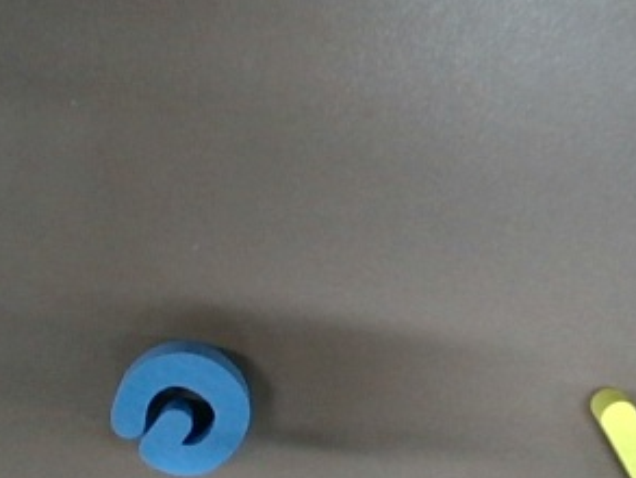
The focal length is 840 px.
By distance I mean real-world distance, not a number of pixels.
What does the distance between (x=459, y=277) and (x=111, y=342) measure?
0.083 metres

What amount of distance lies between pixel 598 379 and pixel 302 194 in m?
0.085

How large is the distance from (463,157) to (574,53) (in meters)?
0.033

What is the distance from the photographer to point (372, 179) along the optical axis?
0.625 feet

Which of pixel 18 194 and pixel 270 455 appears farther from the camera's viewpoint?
pixel 270 455

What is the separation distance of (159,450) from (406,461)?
6.1 centimetres

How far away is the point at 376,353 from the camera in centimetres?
20.2

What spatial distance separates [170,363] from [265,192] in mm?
45

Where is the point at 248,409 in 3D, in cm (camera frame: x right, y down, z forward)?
(-1.6, 4.0, 19.7)

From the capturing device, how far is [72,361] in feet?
0.652

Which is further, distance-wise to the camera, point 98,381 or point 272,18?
point 98,381

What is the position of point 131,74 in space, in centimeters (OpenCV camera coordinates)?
(-4.1, -3.6, 18.1)

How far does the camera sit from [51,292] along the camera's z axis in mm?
194

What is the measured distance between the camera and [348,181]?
190mm

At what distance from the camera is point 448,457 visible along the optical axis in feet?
0.690

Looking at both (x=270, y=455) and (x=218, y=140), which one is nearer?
(x=218, y=140)

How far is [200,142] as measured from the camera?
0.611 ft

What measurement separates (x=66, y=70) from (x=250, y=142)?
0.142 ft

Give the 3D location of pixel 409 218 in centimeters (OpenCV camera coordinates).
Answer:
(2.1, -0.5, 19.3)

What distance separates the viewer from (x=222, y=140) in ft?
0.611

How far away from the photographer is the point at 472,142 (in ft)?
0.621
